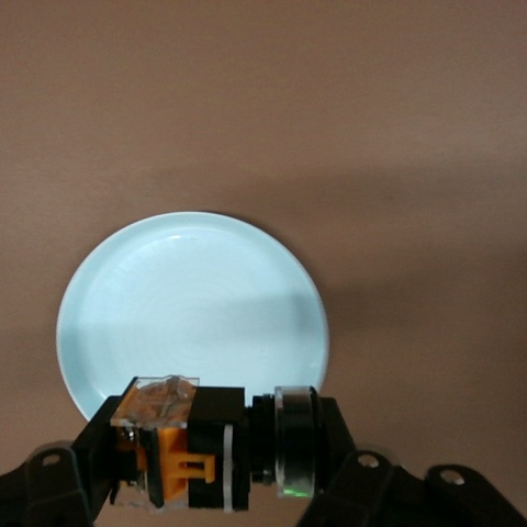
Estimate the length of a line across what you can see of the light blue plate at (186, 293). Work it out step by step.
True size: about 17.9 cm
Edges: (58, 322), (320, 297)
Apparent size = sqrt((320 - 58)^2 + (322 - 297)^2) = 263 px
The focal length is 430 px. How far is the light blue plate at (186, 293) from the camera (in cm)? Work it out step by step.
Distance from the camera = focal length * true size / apparent size = 430 * 17.9 / 263 = 29.3 cm
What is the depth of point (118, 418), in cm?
12.9
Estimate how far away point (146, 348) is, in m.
0.307
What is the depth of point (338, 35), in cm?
28.0
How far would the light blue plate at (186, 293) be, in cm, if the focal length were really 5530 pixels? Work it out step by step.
Distance from the camera = focal length * true size / apparent size = 5530 * 17.9 / 263 = 376.4 cm
